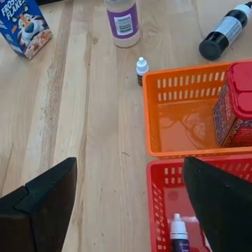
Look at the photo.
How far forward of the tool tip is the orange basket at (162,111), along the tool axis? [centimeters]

Around 20.7 cm to go.

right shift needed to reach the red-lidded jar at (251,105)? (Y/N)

Y

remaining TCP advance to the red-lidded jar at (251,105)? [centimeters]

I'd say 10.3 cm.

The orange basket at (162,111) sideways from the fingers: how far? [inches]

It comes to 2.5 in right.

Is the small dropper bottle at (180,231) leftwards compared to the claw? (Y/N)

N

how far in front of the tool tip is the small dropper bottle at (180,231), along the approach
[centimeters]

8.2 cm along the approach axis.

